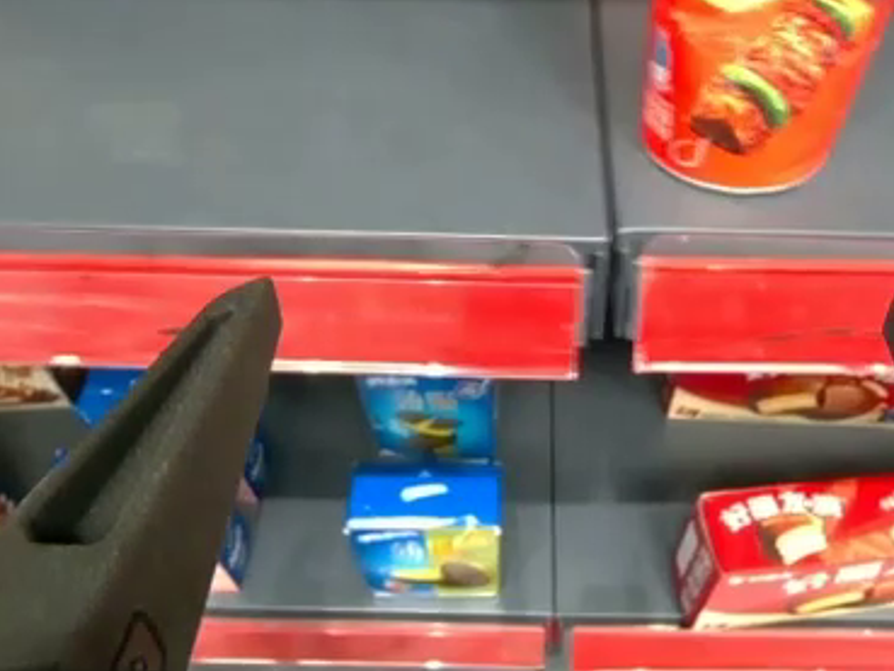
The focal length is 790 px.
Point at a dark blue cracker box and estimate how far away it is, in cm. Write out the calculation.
Position in the image: (425, 509)
Edge pixels: (345, 529), (500, 529)
Size in pixels = 500 - 345 = 155 px
Actual size: about 9.7 cm
Depth = focal length * actual size / size in pixels = 790 * 9.7 / 155 = 49.4 cm
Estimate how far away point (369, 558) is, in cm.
52.3
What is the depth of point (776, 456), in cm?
65.6
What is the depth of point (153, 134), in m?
0.29
